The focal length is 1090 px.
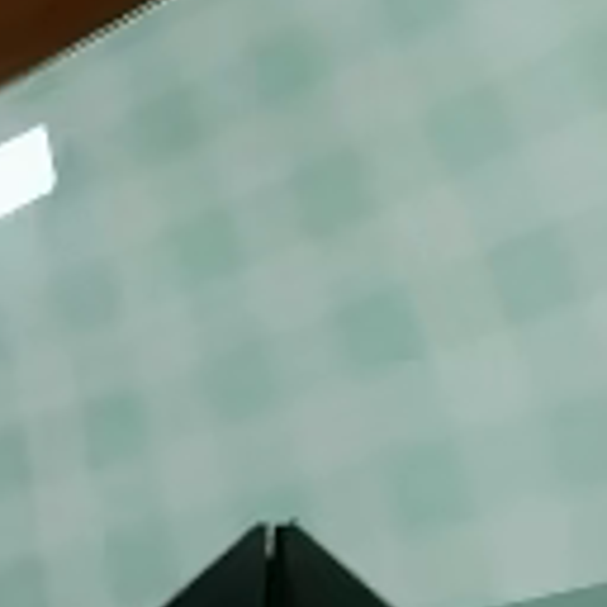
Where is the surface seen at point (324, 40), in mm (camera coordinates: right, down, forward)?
(11, -137, 571)

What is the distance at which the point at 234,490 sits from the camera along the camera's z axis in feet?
1.766

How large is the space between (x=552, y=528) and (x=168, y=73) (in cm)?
32.1

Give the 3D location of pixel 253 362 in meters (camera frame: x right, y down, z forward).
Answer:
(-0.025, 0.030, 0.550)

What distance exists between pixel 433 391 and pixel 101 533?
194 mm

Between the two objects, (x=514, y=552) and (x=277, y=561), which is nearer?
(x=277, y=561)

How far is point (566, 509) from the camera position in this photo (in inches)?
18.58

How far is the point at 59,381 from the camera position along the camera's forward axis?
59.8cm

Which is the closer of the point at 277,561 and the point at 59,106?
the point at 277,561

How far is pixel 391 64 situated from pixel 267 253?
11.3 cm

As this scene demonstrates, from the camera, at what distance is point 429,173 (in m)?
0.529

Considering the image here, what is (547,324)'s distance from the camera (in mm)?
492

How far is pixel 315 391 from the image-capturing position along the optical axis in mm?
532

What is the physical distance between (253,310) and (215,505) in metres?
0.101

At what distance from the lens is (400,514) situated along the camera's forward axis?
0.500m

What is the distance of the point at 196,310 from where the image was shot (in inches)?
22.50

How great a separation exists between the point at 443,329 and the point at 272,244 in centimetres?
10.5

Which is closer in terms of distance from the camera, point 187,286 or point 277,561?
point 277,561

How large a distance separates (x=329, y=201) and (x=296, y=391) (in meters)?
0.098

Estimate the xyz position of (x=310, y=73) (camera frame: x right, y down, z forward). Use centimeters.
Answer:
(0.4, -12.0, 57.1)

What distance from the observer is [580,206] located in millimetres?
496
